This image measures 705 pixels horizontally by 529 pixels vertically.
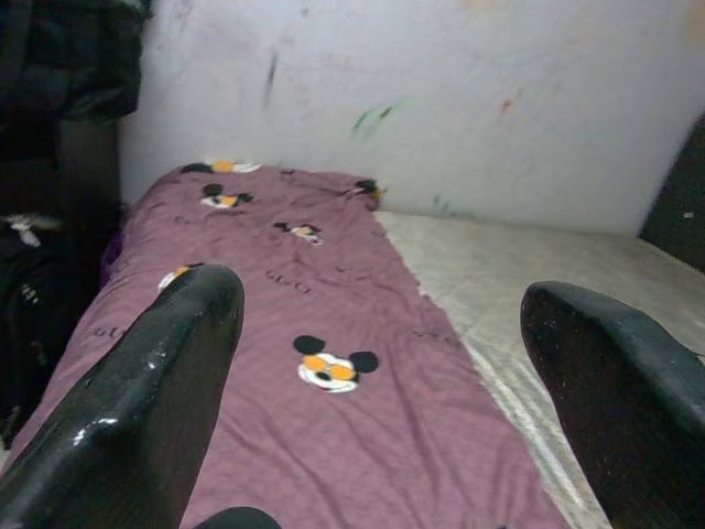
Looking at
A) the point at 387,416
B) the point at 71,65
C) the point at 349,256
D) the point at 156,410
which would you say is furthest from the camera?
the point at 349,256

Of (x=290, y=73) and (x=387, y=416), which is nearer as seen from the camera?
(x=387, y=416)

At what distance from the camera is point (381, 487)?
1.706 feet

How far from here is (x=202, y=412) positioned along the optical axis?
78 millimetres

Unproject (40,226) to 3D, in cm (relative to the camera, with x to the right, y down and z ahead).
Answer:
(-66.3, -7.5, 93.6)

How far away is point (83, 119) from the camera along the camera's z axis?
0.85 m

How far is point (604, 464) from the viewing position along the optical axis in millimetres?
73

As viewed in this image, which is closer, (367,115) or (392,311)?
(392,311)

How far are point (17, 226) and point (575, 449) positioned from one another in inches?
44.09

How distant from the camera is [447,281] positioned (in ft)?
3.53

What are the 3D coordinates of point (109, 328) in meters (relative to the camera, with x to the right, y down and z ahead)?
(-0.379, 0.102, 0.685)

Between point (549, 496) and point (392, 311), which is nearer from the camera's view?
point (549, 496)

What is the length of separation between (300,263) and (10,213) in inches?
23.25

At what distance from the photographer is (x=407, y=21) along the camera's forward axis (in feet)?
4.05

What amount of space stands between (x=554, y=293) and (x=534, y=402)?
72.5cm

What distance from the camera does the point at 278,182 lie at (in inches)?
49.51

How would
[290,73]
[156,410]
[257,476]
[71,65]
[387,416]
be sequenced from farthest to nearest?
[290,73] > [71,65] > [387,416] > [257,476] > [156,410]

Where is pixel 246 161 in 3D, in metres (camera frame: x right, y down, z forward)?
(-0.321, -0.292, 1.300)

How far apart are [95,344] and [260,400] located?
263mm

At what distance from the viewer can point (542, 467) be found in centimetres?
61.8

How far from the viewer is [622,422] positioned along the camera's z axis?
2.68 inches

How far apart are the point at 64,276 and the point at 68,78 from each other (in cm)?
41.8

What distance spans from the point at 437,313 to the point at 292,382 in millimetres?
361
